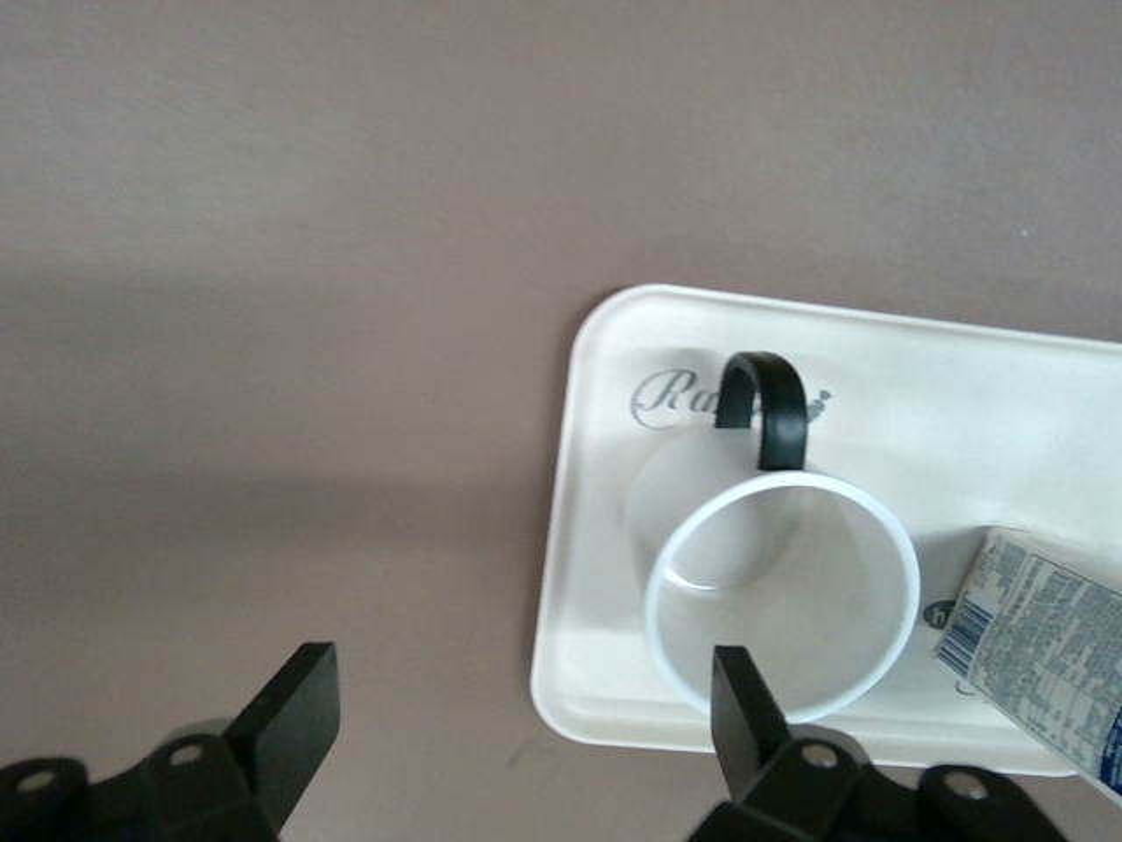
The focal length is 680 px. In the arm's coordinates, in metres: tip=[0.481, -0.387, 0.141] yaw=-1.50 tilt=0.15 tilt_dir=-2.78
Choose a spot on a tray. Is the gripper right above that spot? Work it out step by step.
Tray: pixel (595, 527)
Going straight down, the gripper lands at: (528, 491)
Error right in the picture ≈ 0.029 m
Error up in the picture ≈ -0.017 m
Picture right, in the arm's axes = (cos(yaw), sin(yaw)) = (cos(-1.50), sin(-1.50)) = (0.071, -0.997)
Picture up, in the arm's axes = (-sin(yaw), cos(yaw)) = (0.997, 0.071)
Move = error right * picture right + error up * picture up = 0.029 * (0.071, -0.997) + (-0.017) * (0.997, 0.071) = (-0.015, -0.030) m
Goal = tip + move = (0.481, -0.387) + (-0.015, -0.030) = (0.466, -0.417) m
Distance to move = sqrt((-0.015)^2 + (-0.030)^2) = 0.034 m
Lined up (within 0.02 m)? 0.034 >= 0.02, so no
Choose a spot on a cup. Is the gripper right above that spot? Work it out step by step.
Cup: pixel (786, 595)
Going straight down, the gripper lands at: (528, 491)
Error right in the picture ≈ 0.111 m
Error up in the picture ≈ -0.044 m
Picture right, in the arm's axes = (cos(yaw), sin(yaw)) = (cos(-1.50), sin(-1.50)) = (0.071, -0.997)
Picture up, in the arm's axes = (-sin(yaw), cos(yaw)) = (0.997, 0.071)
Move = error right * picture right + error up * picture up = 0.111 * (0.071, -0.997) + (-0.044) * (0.997, 0.071) = (-0.036, -0.114) m
Goal = tip + move = (0.481, -0.387) + (-0.036, -0.114) = (0.445, -0.501) m
Distance to move = sqrt((-0.036)^2 + (-0.114)^2) = 0.120 m
Lined up (within 0.02 m)? 0.120 >= 0.02, so no
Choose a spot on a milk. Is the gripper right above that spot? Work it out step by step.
Milk: pixel (1043, 649)
Going straight down, the gripper lands at: (528, 491)
Error right in the picture ≈ 0.203 m
Error up in the picture ≈ -0.053 m
Picture right, in the arm's axes = (cos(yaw), sin(yaw)) = (cos(-1.50), sin(-1.50)) = (0.071, -0.997)
Picture up, in the arm's axes = (-sin(yaw), cos(yaw)) = (0.997, 0.071)
Move = error right * picture right + error up * picture up = 0.203 * (0.071, -0.997) + (-0.053) * (0.997, 0.071) = (-0.038, -0.206) m
Goal = tip + move = (0.481, -0.387) + (-0.038, -0.206) = (0.443, -0.593) m
Distance to move = sqrt((-0.038)^2 + (-0.206)^2) = 0.209 m
Lined up (within 0.02 m)? 0.209 >= 0.02, so no
